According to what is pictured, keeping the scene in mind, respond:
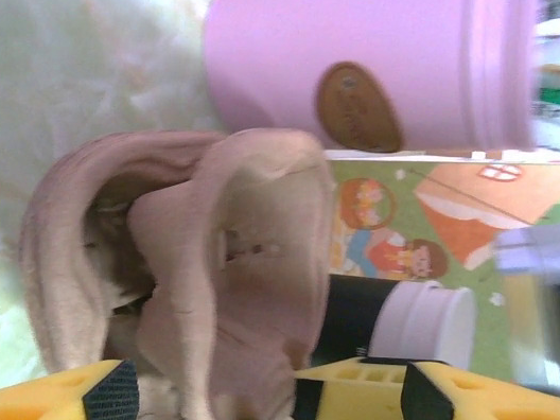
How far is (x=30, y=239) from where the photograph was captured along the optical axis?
0.393ft

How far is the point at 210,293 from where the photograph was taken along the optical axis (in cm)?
11.1

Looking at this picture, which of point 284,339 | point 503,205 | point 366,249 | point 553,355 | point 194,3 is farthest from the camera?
point 366,249

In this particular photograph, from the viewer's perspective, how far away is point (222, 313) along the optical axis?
0.178 meters

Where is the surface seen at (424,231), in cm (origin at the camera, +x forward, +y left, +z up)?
(29.8, -10.2, -1.6)

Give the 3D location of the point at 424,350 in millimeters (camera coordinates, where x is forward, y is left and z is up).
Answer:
(205, -71, -69)

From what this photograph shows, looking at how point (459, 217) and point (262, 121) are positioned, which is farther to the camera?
point (459, 217)

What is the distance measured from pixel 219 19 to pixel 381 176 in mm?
159

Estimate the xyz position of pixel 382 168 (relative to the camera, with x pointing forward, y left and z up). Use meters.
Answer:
(0.311, -0.075, 0.031)

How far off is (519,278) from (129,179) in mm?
123

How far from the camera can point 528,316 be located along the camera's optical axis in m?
0.104

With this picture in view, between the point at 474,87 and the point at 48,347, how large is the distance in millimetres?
172

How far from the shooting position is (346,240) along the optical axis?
1.101ft

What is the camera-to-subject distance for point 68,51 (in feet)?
0.555

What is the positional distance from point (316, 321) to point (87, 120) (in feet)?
0.443

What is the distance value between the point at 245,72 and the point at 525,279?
16.2 cm

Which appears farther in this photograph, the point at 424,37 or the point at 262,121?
the point at 262,121

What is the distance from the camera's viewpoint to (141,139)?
5.44 inches

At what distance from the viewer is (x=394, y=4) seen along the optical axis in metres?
0.167

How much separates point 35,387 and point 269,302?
4.87 inches

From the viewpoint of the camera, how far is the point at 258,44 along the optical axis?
207 millimetres

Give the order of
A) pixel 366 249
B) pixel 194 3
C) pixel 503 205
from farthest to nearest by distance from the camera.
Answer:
pixel 366 249 > pixel 503 205 > pixel 194 3

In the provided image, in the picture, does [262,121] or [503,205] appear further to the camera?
[503,205]
